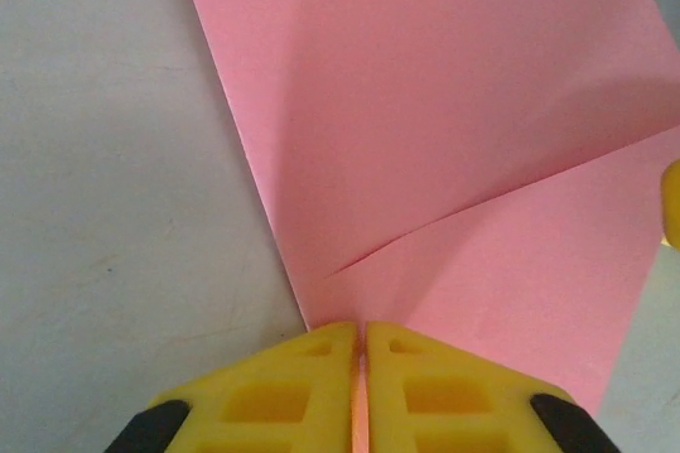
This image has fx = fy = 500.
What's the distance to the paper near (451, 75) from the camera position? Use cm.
10.5 centimeters
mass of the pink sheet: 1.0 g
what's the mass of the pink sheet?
the pink sheet has a mass of 1.0 g.
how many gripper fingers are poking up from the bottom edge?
two fingers
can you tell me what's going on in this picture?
a yellow gripper with its fingers close together is over a pink paper-like sheet with a long slit or edge across it, lying on a pale grey surface.
